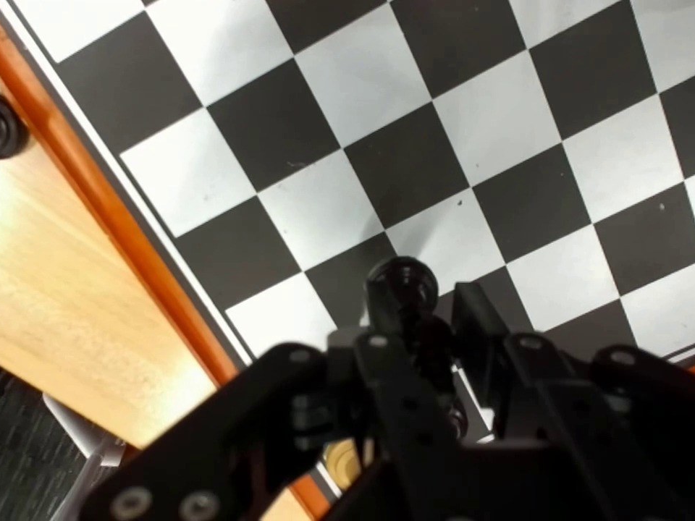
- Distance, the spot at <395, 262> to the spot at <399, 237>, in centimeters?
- My estimate is 3.4 cm.
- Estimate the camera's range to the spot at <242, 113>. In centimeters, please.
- 20.5 cm.
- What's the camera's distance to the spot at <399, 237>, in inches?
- About 8.9 in.
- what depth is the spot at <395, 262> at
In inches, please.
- About 7.6 in.
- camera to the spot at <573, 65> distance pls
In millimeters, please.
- 207 mm from the camera.
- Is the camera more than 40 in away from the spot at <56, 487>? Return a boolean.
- True
